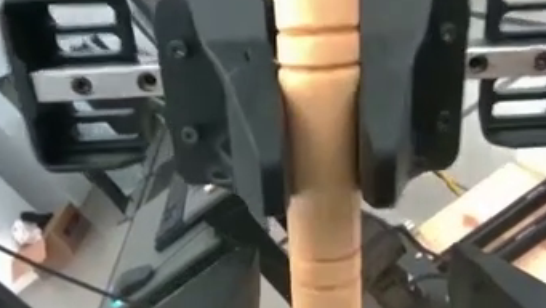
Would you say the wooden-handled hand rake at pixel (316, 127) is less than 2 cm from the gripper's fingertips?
No.

